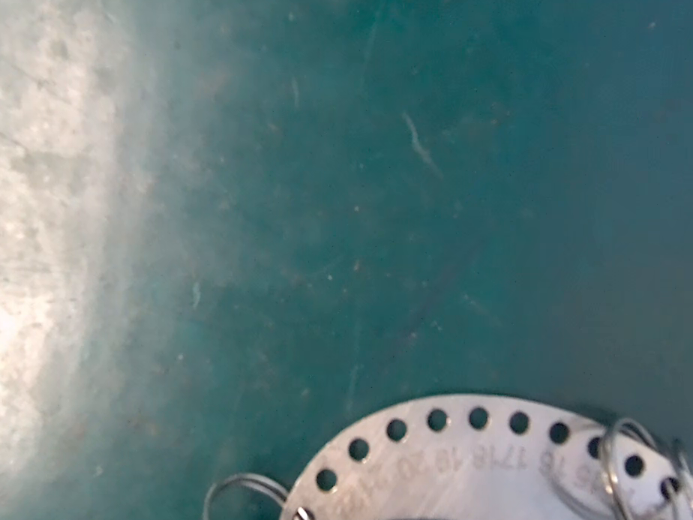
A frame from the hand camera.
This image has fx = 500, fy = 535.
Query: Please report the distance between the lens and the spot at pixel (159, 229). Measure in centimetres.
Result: 10 cm
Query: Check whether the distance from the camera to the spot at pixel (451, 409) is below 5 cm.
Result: no
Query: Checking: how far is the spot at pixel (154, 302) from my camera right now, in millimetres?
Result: 95 mm
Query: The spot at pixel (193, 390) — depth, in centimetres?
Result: 10 cm
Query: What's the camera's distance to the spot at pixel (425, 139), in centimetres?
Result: 10 cm
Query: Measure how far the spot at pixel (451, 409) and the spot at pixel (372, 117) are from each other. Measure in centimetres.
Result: 6 cm
